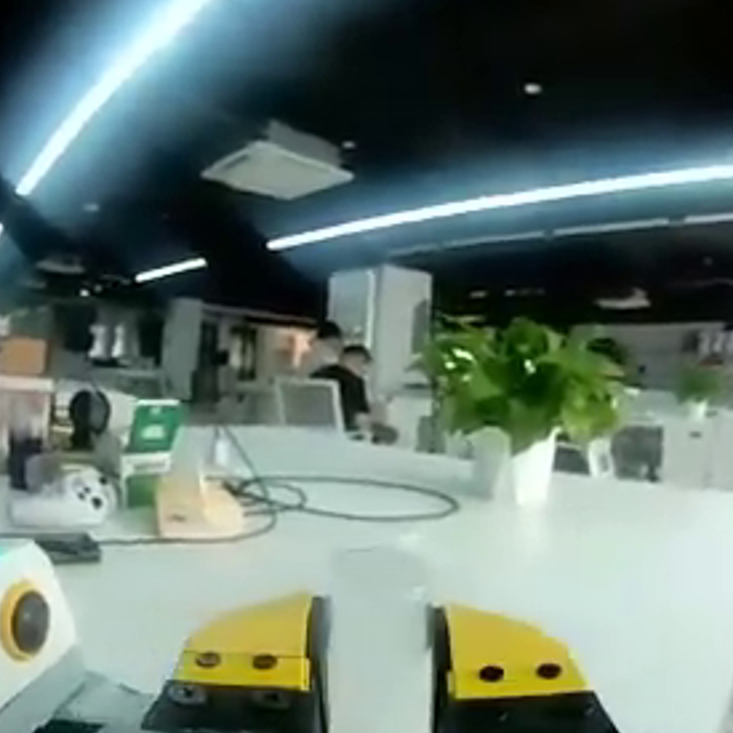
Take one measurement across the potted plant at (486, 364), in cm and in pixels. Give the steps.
Real span ≈ 25.9 cm
Edge pixels: (449, 327), (556, 435)
Span in pixels = √((556 - 449)² + (435 - 327)²) = 152 px
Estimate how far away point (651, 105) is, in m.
2.98
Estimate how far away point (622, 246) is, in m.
5.14
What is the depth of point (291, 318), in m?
5.72
